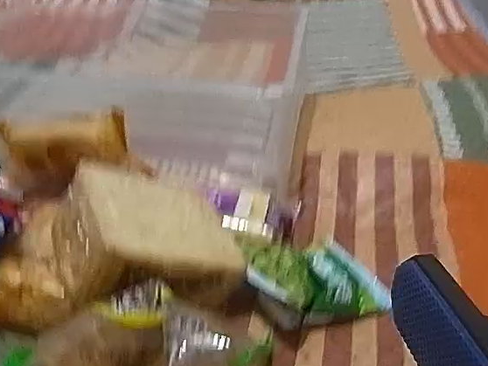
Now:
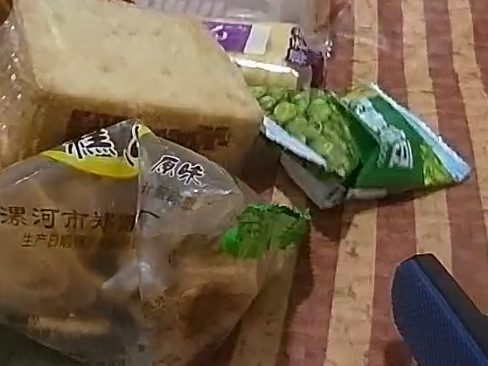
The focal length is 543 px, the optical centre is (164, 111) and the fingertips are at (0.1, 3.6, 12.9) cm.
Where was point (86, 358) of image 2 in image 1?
out of view
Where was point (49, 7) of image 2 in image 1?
[104, 184]
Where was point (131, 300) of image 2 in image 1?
out of view
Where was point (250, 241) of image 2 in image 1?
out of view
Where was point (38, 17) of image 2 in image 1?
[98, 193]
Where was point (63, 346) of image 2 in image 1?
out of view
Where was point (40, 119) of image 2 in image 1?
[103, 268]
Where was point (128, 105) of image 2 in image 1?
[161, 259]
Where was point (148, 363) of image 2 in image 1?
out of view
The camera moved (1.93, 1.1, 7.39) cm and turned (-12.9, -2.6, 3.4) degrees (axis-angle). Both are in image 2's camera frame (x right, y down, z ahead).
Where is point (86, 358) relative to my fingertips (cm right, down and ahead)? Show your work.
Match in image 1: out of view, so can't triangulate
Depth ≈ 11.7 cm
Right of the camera ≈ -1.8 cm
Down from the camera ≈ 5.8 cm
Offset = (right, down, depth) - fingertips = (-1.8, 5.8, 11.7) - (0.1, 3.6, 12.9) = (-1.9, 2.2, -1.2) cm
Between the fingers? maybe
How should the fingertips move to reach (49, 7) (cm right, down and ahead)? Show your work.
Match in image 1: (104, 184)
Lens distortion: small
With the camera's turn undone = (104, 184) rotated by (12.9, 2.6, -3.4) degrees = (130, 64)
Parallax in x = 130 - 49 = 81 px
Pixels from centre = 130 - 164 = -34 px
Depth = (focal length × move right - pixels from centre × move ahead) / parallax = (543 × 1.93 - (-34) × 7.39) / 81 = (1047.99 - (-251.26)) / 81 = 1299.25 / 81 = 16.0 cm
Right of the camera ≈ -3.5 cm
Down from the camera ≈ -3.2 cm
Offset = (right, down, depth) - fingertips = (-3.5, -3.2, 16.0) - (0.1, 3.6, 12.9) = (-3.6, -6.8, 3.1) cm
Between the fingers? no
